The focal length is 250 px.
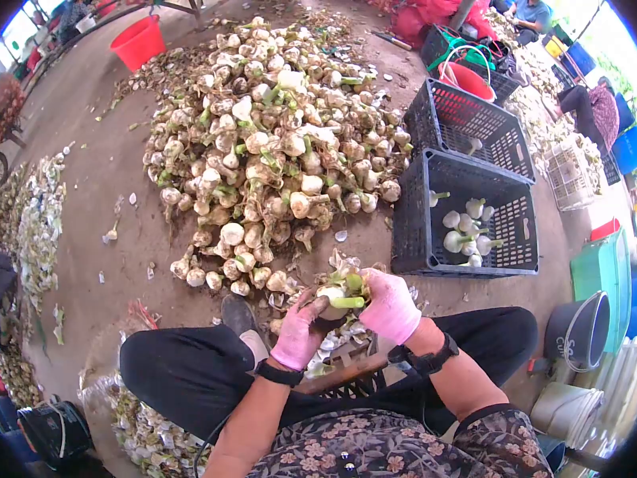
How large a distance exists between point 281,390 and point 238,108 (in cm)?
63.1

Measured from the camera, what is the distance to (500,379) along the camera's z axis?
1.061 feet

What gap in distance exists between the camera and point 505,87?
754mm

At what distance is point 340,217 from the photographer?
28.01 inches

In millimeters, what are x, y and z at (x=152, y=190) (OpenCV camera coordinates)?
(-590, -171, 709)

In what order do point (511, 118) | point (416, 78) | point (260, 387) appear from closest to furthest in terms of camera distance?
point (260, 387), point (511, 118), point (416, 78)

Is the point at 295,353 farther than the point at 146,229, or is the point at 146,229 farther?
the point at 146,229

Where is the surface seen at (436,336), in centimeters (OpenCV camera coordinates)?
(16.2, 13.4, 28.9)

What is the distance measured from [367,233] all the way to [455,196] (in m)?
0.333

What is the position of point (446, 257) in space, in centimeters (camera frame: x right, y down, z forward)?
(41.0, 6.0, 70.7)

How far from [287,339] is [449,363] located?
0.233 metres

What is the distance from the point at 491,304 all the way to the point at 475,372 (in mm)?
632

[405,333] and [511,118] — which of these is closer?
[405,333]

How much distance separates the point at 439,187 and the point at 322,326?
1.924 feet

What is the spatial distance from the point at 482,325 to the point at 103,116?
165.8 centimetres

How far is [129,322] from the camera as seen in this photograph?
586 mm

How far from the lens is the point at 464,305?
2.295 ft

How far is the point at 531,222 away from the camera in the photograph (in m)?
0.550

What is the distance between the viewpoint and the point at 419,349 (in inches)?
11.52

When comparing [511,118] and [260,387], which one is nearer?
[260,387]

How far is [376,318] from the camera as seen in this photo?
1.024 ft

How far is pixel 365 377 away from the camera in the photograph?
0.459m

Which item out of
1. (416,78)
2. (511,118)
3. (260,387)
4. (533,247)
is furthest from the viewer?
(416,78)
